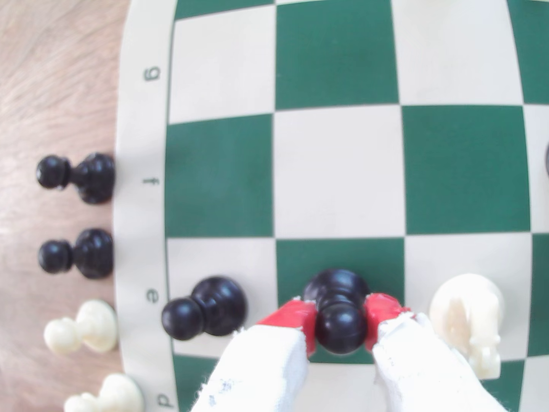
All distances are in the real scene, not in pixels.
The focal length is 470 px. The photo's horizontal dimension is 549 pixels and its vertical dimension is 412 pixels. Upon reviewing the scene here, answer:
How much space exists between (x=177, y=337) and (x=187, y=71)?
3.37 inches

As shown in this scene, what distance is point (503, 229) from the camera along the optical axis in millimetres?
120

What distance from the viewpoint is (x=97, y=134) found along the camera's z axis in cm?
16.0

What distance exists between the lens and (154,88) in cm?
15.3

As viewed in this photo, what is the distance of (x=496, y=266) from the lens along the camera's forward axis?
0.120 metres

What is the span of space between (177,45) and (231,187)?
0.055 metres

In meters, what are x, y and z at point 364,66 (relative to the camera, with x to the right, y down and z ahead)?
(0.026, -0.042, 0.133)

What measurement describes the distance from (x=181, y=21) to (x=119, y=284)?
94mm

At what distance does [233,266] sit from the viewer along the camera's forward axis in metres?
0.142

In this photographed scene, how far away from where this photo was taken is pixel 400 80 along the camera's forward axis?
0.130m

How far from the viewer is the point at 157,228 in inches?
5.90

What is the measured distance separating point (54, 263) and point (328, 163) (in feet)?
0.298

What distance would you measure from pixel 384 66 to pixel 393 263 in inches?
2.26

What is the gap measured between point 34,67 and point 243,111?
113 millimetres

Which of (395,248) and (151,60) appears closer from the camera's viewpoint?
(395,248)

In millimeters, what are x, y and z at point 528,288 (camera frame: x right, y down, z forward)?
(72, 24, 117)

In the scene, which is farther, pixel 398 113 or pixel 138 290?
pixel 138 290

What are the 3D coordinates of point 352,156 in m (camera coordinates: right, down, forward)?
(0.022, -0.014, 0.133)

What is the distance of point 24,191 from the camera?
17.2 centimetres

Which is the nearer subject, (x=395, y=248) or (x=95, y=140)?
(x=395, y=248)

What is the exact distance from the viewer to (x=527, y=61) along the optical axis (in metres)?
0.118
